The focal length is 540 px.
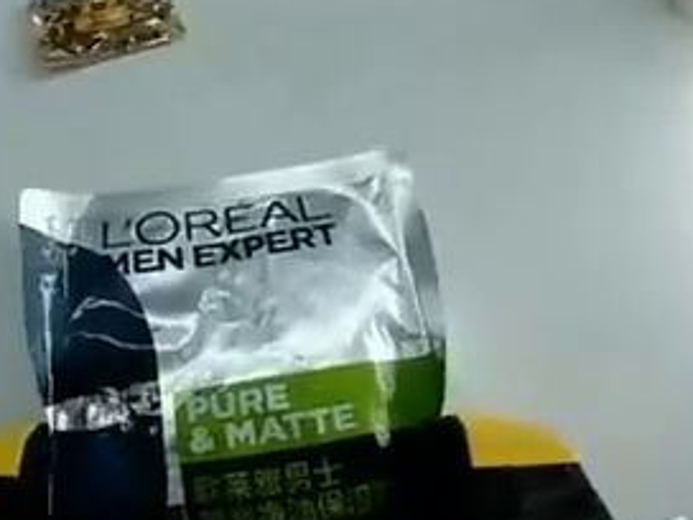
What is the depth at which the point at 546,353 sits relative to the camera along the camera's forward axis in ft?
0.47

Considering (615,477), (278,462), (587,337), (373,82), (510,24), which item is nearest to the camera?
(278,462)

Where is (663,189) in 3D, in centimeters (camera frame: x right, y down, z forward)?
(12.8, -2.2, 18.6)

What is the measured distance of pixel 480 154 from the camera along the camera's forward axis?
178 mm

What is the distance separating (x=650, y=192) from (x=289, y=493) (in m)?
0.17

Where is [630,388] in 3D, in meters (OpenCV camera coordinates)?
(0.086, 0.040, 0.142)

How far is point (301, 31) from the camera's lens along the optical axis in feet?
0.65

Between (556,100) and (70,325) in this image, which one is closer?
(70,325)

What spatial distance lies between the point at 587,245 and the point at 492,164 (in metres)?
0.04

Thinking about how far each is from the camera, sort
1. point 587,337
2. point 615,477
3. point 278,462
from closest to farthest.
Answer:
point 278,462 → point 615,477 → point 587,337

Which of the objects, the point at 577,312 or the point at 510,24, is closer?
the point at 577,312

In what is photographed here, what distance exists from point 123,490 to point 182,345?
0.03 meters

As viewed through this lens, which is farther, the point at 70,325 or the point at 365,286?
the point at 365,286

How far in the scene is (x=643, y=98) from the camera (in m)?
0.21

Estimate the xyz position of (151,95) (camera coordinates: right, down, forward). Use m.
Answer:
(-0.066, -0.056, 0.169)

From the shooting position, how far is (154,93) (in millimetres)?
170

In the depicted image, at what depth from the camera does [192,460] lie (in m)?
0.10

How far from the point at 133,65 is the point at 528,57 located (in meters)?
0.16

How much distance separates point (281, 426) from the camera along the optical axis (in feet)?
0.34

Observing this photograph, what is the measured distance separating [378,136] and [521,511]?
0.418 ft

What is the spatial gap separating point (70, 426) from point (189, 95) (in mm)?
119

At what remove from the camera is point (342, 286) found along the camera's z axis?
12.7 cm

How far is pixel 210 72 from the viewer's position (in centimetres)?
17.9
